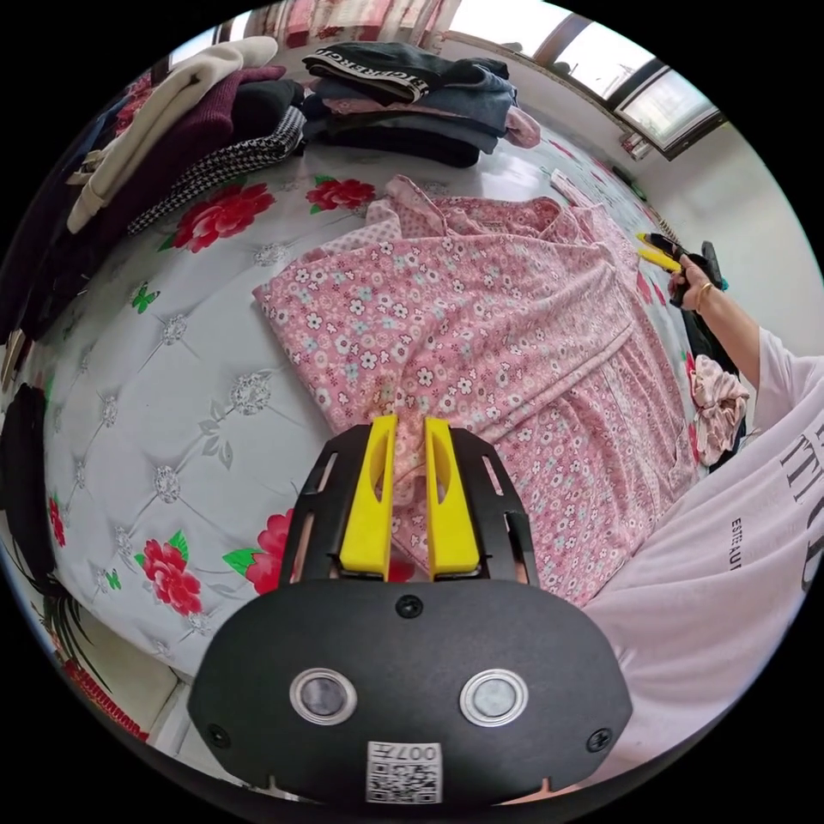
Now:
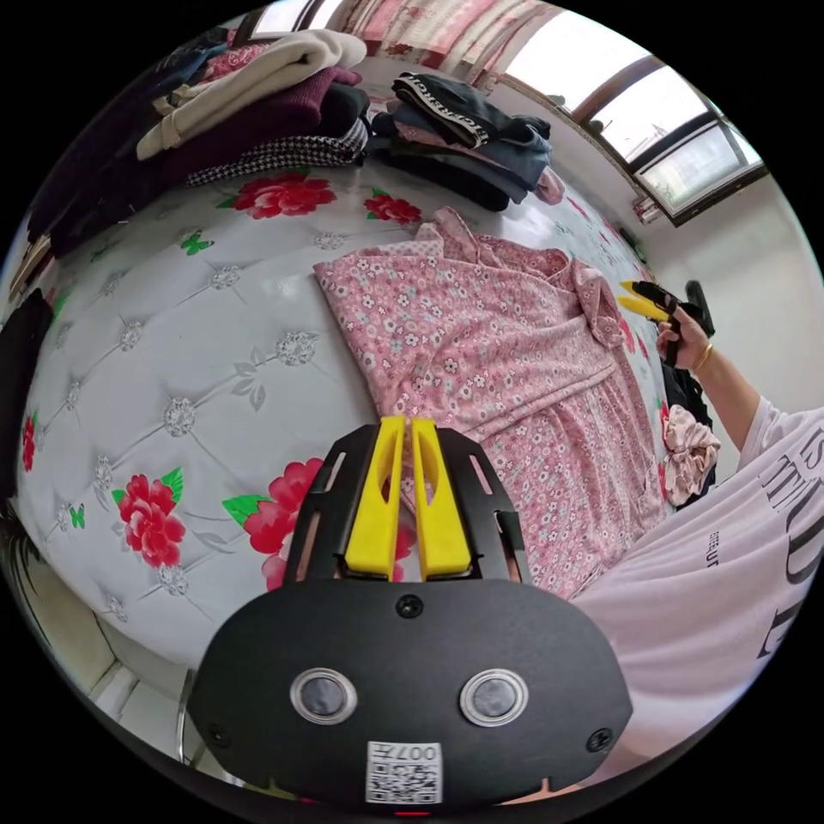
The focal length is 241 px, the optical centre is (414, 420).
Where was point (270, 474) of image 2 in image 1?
[256, 527]
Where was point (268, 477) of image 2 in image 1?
[255, 531]
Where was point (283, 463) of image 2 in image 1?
[265, 516]
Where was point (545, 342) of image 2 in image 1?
[546, 316]
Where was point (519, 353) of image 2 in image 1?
[514, 337]
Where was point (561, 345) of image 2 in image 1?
[568, 314]
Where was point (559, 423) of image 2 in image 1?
[572, 413]
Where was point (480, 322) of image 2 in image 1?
[459, 309]
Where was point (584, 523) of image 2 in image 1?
[609, 517]
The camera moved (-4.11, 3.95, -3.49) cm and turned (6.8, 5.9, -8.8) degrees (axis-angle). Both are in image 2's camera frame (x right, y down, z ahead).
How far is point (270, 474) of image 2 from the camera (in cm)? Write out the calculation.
Match in image 1: (256, 527)
Lens distortion: too large to triangulate
Depth: about 16.7 cm
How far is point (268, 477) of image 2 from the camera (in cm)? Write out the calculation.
Match in image 1: (255, 531)
Lens distortion: too large to triangulate
Depth: about 16.5 cm
